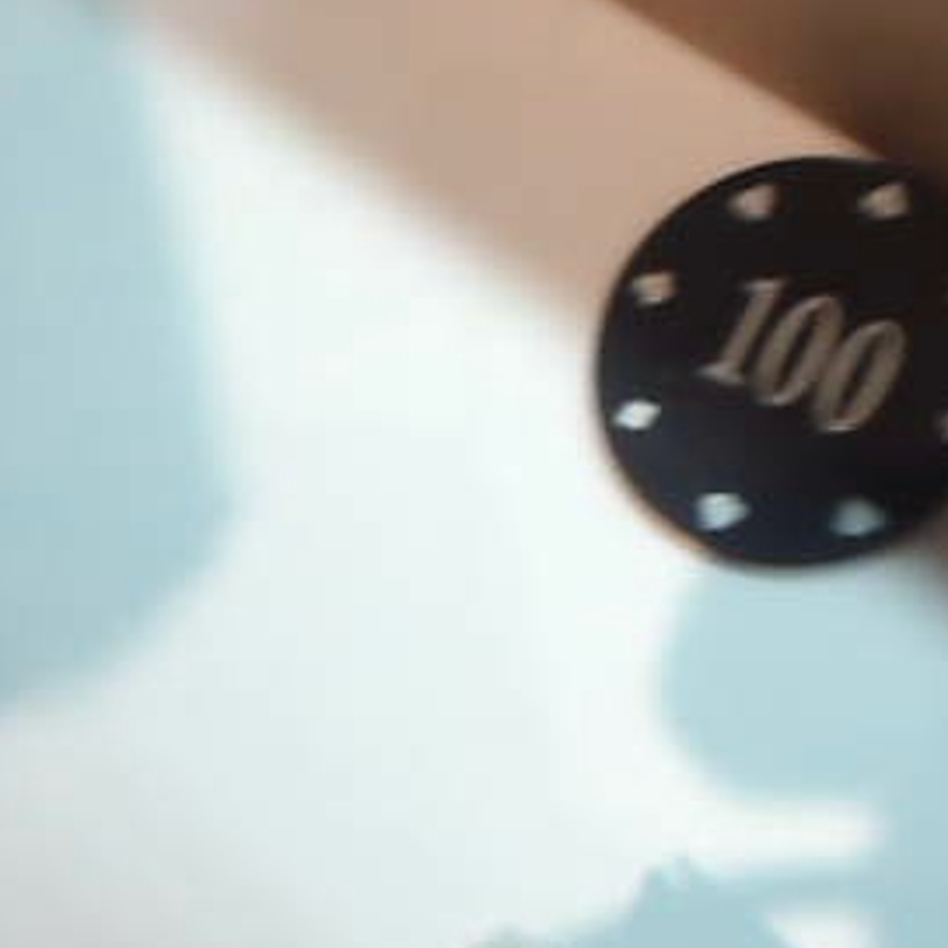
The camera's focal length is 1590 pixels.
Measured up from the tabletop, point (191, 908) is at 0 mm.
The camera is 137 mm above the tabletop.
